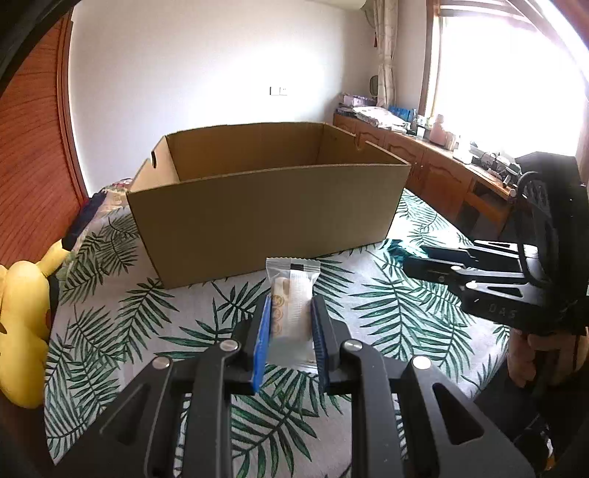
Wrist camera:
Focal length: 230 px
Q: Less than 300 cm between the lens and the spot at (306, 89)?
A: Yes.
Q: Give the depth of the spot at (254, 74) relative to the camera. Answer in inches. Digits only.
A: 59.3
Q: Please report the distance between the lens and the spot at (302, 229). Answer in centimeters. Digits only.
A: 23.6
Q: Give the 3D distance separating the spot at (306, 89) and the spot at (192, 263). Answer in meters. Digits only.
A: 2.128
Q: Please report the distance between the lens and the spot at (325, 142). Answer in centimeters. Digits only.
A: 40.0
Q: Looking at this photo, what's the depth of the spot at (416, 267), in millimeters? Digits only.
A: 163
